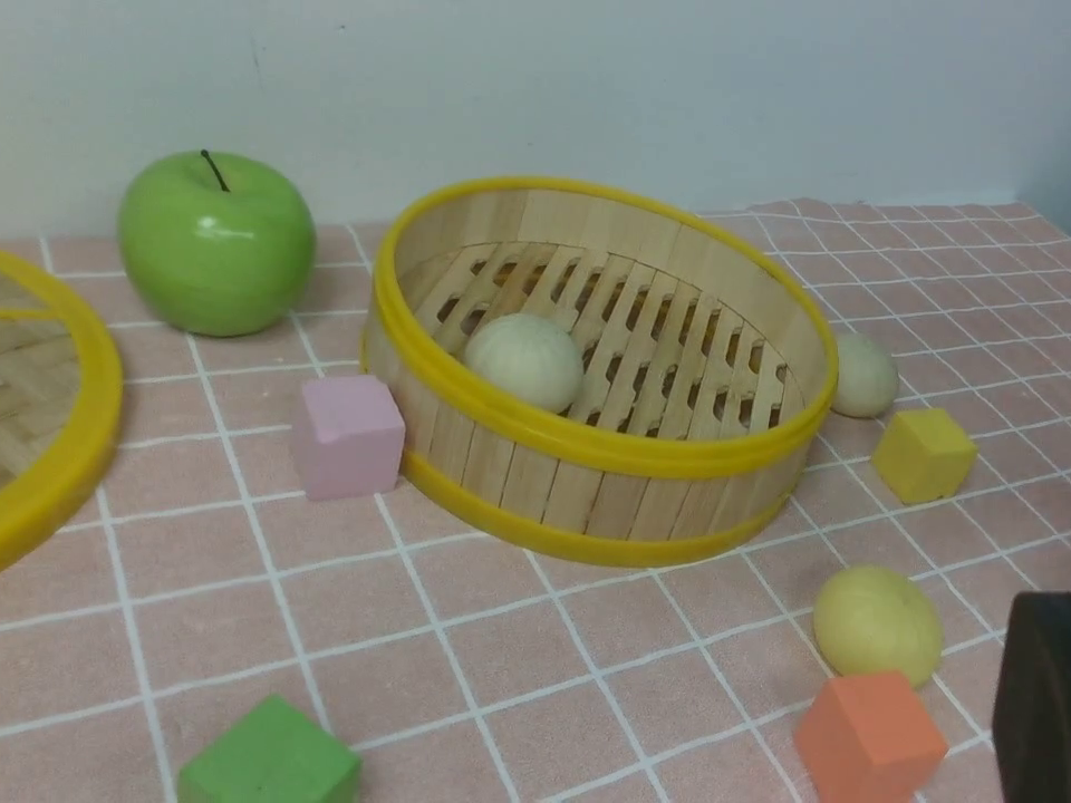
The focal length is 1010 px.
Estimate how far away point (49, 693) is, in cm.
31.1
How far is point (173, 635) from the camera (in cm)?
34.0
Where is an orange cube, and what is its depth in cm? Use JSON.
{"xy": [872, 748], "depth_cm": 34.7}
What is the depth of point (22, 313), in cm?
40.1
